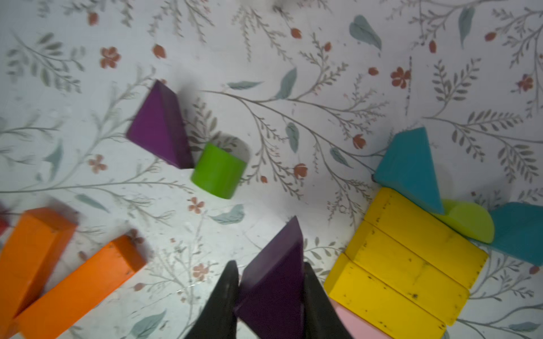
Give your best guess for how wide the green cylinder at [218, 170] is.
Approximately 3.3 centimeters
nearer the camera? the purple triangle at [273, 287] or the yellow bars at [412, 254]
The purple triangle
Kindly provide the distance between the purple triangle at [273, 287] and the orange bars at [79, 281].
Approximately 15.5 centimeters
